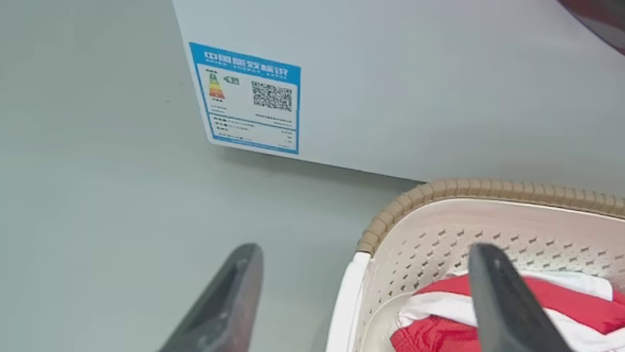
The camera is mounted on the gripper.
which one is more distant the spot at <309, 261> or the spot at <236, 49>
the spot at <309, 261>
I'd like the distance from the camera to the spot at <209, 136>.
17.4 inches
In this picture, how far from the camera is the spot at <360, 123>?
14.6 inches
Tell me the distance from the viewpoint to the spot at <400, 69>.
12.5 inches
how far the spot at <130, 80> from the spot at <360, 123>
9.7 inches
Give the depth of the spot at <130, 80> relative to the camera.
19.9 inches
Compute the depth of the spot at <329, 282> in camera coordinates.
16.6 inches
